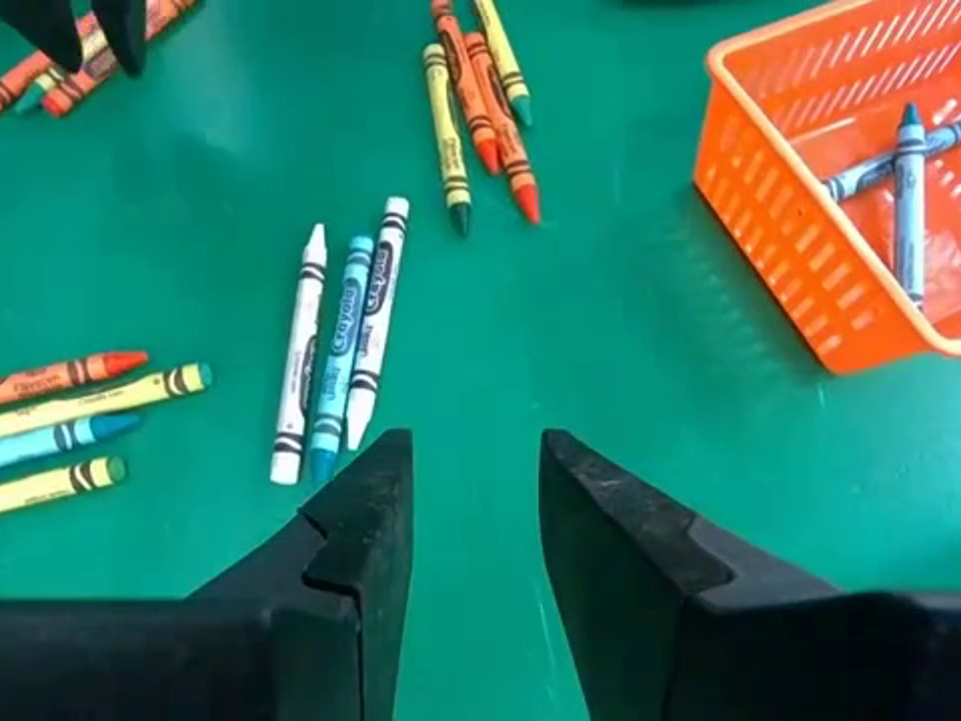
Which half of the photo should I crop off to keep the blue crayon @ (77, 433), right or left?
right

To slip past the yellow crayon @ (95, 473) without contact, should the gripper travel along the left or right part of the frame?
right

